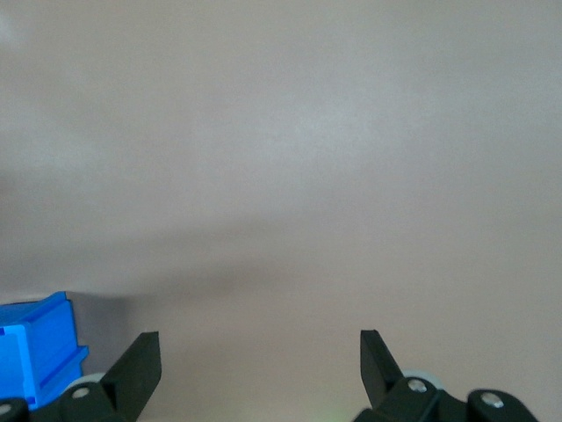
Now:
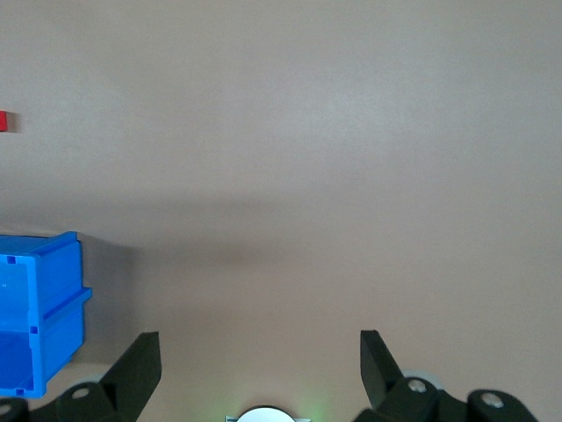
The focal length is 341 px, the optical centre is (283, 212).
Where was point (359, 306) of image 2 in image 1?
[357, 319]
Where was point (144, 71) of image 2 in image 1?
[113, 124]
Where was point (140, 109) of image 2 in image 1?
[114, 161]
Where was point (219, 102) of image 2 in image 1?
[190, 143]
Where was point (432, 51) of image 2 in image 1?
[383, 66]
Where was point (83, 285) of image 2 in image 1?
[79, 344]
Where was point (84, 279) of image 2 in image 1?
[79, 338]
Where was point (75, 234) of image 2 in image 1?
[64, 293]
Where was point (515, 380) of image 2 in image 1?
[521, 367]
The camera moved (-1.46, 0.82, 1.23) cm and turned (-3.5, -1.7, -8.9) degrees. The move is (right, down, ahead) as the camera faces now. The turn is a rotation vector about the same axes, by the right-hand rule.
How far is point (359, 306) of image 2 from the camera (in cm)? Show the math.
In image 1: (357, 319)
Lens distortion: small
With the camera's turn undone = (357, 319) rotated by (3.5, 1.7, 8.9) degrees = (350, 308)
Disparity in x = 350 - 359 = -9 px, too small to triangulate
Depth ≈ 68.0 cm
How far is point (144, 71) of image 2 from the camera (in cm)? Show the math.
In image 1: (113, 124)
Lens distortion: small
With the camera's turn undone = (113, 124) rotated by (3.5, 1.7, 8.9) degrees = (139, 78)
Disparity in y = 78 - 71 = 7 px, too small to triangulate
Depth ≈ 61.4 cm
